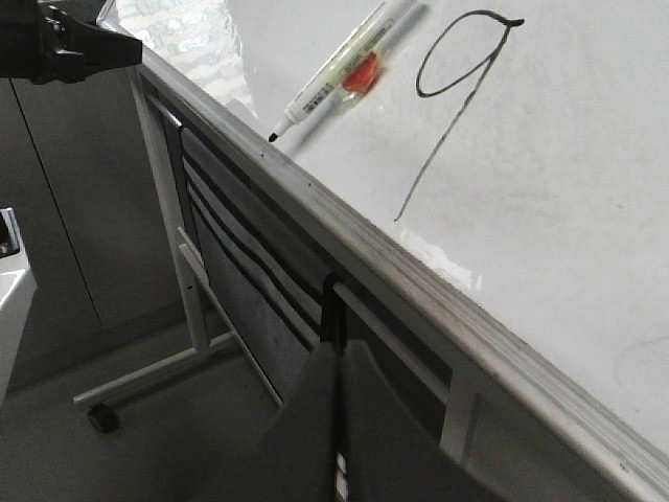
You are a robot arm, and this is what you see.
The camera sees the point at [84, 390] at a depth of 1307 millimeters.
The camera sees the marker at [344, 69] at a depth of 328 millimeters.
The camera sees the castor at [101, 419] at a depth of 1211 millimeters.
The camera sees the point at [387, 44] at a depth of 335 millimeters.
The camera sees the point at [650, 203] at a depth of 208 millimeters.
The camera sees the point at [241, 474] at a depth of 66 millimeters.
